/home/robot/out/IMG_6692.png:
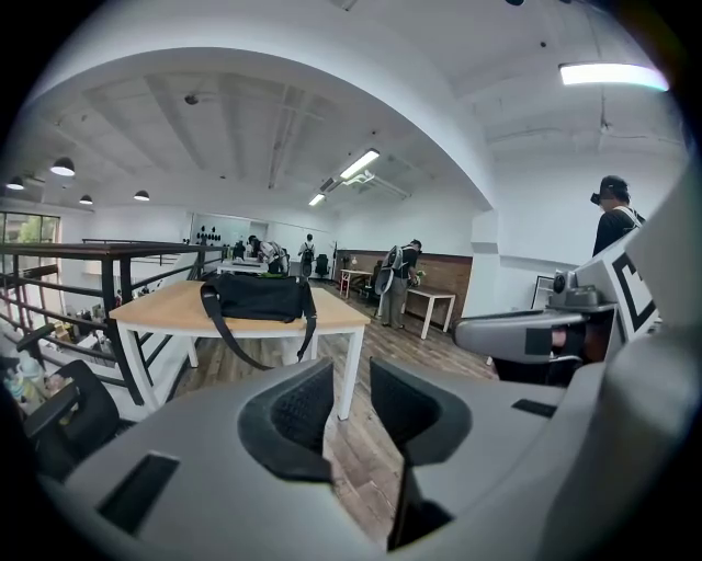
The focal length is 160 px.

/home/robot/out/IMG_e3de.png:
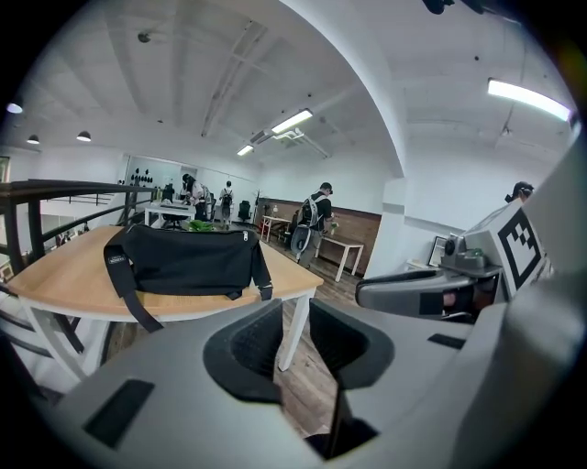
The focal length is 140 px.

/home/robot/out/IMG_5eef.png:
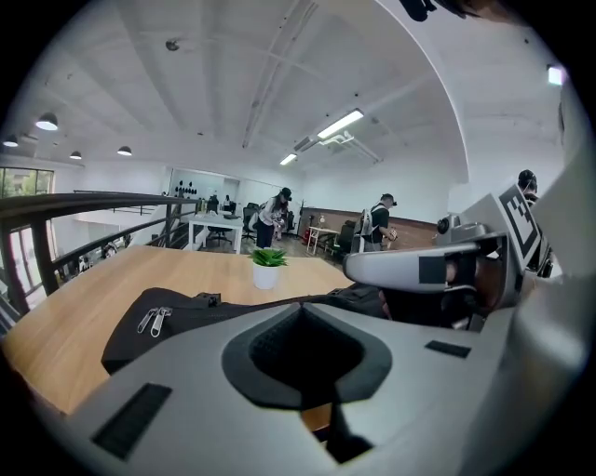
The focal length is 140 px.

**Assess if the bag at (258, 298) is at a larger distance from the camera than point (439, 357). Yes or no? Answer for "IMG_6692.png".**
no

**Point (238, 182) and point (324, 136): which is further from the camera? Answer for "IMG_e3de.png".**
point (238, 182)

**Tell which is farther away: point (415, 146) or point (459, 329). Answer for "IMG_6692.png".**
point (415, 146)

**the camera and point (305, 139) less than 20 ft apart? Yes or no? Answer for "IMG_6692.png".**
yes

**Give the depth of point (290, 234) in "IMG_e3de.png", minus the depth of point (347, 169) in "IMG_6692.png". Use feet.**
3.0

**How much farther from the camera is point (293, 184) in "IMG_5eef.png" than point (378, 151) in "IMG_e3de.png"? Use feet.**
10.9

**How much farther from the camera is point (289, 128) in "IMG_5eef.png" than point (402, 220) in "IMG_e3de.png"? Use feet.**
4.3

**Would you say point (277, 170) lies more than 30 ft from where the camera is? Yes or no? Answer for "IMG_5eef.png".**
no

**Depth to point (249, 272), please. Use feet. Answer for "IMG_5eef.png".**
1.9

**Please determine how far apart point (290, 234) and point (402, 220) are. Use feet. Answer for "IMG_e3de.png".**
8.9

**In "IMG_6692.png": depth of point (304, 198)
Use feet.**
19.3

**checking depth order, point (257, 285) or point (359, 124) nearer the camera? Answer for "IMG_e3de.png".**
point (257, 285)

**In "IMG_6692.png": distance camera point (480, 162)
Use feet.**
5.1

